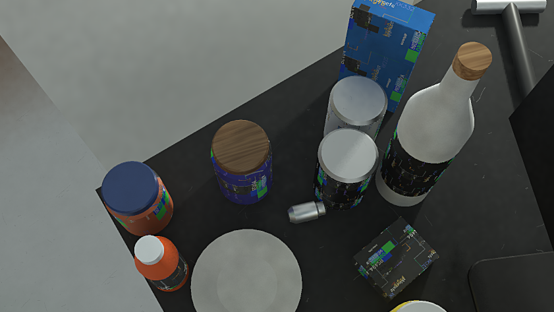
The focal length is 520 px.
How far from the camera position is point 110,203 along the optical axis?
62.4 centimetres

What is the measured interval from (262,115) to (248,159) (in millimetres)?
172

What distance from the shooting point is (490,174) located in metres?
0.741

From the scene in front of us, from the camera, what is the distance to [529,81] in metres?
0.774

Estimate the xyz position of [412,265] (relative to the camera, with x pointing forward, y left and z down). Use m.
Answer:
(0.661, -0.170, 0.138)

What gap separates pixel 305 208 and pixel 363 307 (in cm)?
14.7

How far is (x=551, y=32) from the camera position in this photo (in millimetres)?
841

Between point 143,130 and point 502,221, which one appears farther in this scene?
point 143,130

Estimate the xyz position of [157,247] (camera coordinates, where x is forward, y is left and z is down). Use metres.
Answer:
(0.573, 0.131, 0.099)

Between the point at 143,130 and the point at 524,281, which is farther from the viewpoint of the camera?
the point at 143,130

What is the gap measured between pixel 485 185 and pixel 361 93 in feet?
0.752

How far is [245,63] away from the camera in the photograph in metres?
1.340

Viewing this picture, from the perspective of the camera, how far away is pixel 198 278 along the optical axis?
668mm

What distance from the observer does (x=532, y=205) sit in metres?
0.722

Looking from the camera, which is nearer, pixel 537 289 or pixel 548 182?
pixel 548 182

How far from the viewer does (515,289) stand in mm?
666

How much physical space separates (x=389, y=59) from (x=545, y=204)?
258mm
